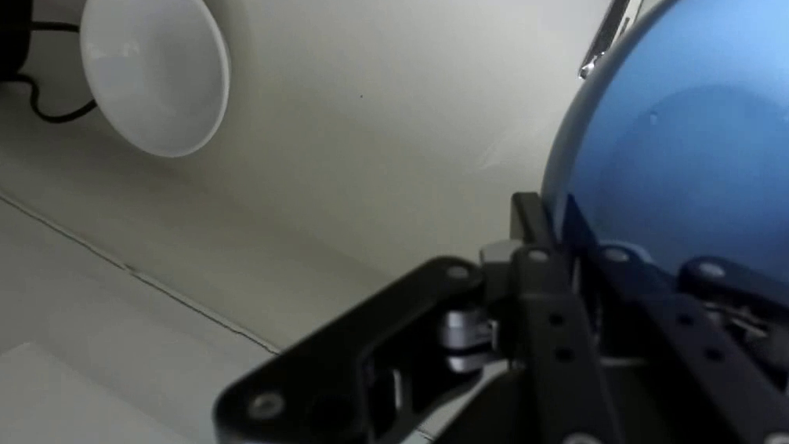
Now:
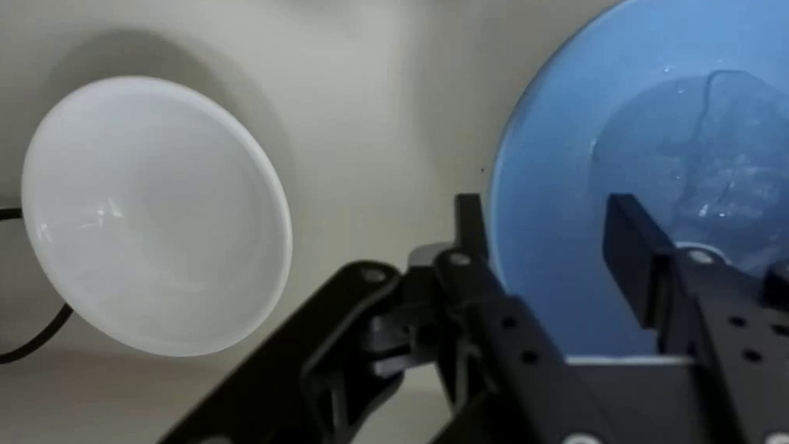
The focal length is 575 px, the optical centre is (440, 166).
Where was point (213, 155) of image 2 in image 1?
[199, 31]
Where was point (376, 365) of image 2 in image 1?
on the gripper
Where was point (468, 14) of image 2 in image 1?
out of view
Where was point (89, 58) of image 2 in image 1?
out of view
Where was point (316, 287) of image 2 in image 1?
[245, 138]
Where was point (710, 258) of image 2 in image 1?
on the gripper
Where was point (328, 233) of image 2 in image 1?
[259, 106]
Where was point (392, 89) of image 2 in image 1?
[315, 23]
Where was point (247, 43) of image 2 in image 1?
out of view
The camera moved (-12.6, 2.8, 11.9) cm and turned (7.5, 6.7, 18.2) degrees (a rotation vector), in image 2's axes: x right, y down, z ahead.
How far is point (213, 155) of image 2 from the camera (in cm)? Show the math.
Match in image 1: (199, 31)
Lens distortion: small
With the camera's turn undone = (199, 31) rotated by (-7.5, -6.7, -18.2) degrees = (100, 198)
Disparity in x = 100 - 213 = -113 px
Pixels from centre = 100 - 440 = -340 px
Depth = (focal length * move right - pixels from centre * move ahead) / disparity = (575 * (-12.6) - (-340) * 11.9) / (-113) = (-7245 - (-4046)) / (-113) = -3199 / (-113) = 28.3 cm
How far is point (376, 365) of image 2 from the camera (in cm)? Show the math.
Match in image 1: it moves with the camera, so can't triangulate
Depth: about 11.7 cm
